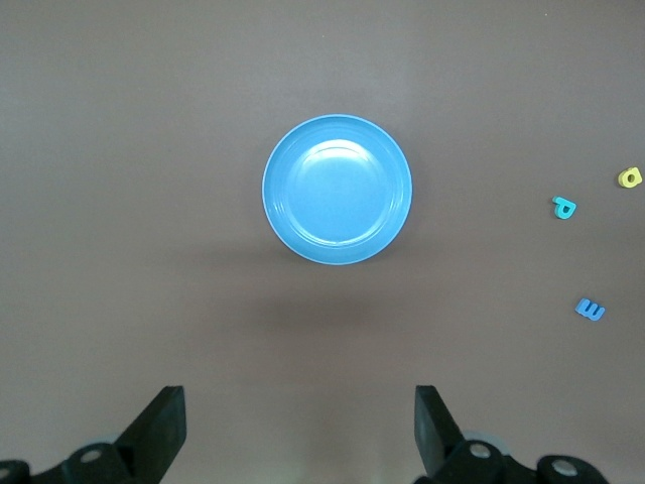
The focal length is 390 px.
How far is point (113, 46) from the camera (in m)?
0.496
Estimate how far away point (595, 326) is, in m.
0.582
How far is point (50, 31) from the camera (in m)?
0.492
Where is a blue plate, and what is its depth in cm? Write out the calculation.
Position in the image: (337, 184)
Edges: (337, 114), (337, 264)
Size in pixels = 264 - 114 = 150 px
Actual size: about 19.7 cm
Depth = focal length * actual size / size in pixels = 390 * 19.7 / 150 = 51.2 cm
